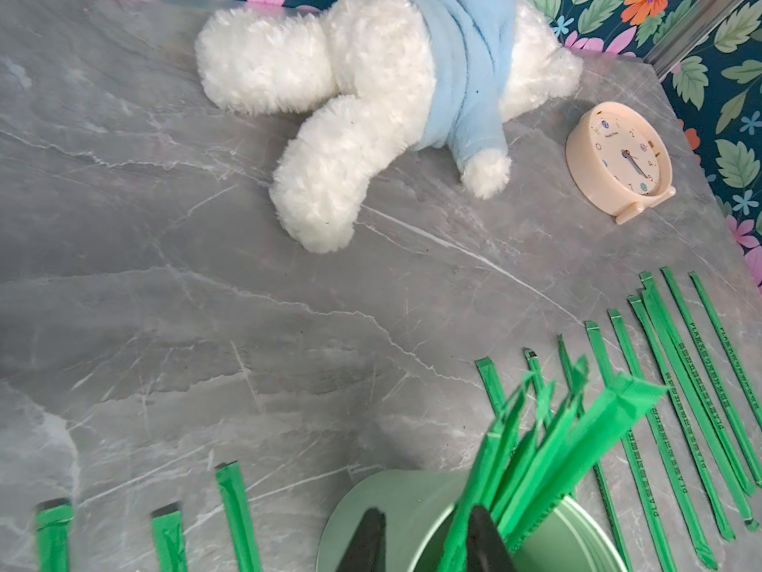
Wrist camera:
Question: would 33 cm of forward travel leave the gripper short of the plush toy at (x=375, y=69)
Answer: no

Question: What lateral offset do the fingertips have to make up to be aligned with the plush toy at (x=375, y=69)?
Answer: My estimate is 4 cm left.

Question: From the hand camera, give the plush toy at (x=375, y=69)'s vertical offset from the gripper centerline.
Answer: Estimate: 10 cm up.

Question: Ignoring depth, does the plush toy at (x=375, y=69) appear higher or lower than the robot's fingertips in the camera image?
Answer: In the camera image, the plush toy at (x=375, y=69) appears higher than the robot's fingertips.

